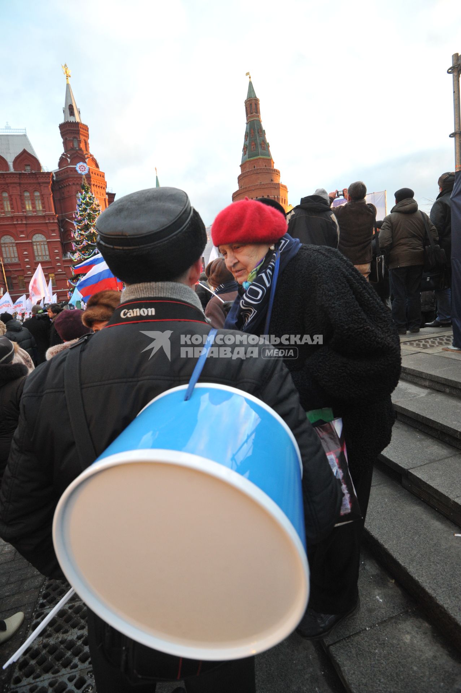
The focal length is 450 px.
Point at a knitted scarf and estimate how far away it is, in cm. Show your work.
Position in the image: (260, 289)
Opposite edges: (235, 329), (290, 236)
Size in the image = √((290 - 235)² + (329 - 236)²) = 108 px
Physical size ≈ 37.5 cm
Distance = focal length × physical size / size in the image = 450 × 37.5 / 108 = 156.2 cm
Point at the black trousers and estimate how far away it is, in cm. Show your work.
Position in the image: (339, 558)
Opposite edges: (323, 613), (371, 463)
Size in the image = √((371 - 323)² + (613 - 463)²) = 157 px
Physical size ≈ 55.3 cm
Distance = focal length × physical size / size in the image = 450 × 55.3 / 157 = 158.5 cm
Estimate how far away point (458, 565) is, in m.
1.704
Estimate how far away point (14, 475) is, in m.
1.182
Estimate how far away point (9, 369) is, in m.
2.253
